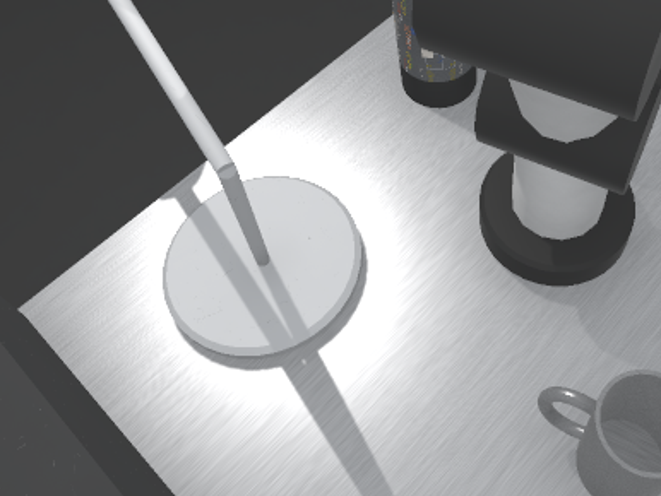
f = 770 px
Input: What is the depth separation between the mug located at 634,431 and point 274,235, the farther of the two in centimeters?
Output: 11.1
Input: Looking at this photo, what's the depth of point 257,276 in centimeters?
Output: 66.4
Input: Could you estimate how far point 413,223 is from the camera in centimeters?
Output: 68.4
Input: What's the 3D distance point 274,235 to point 470,94 in centimeters?
Output: 23.7
Input: Does point 355,267 lie beyond 100cm of the camera? Return a boolean.
Output: false
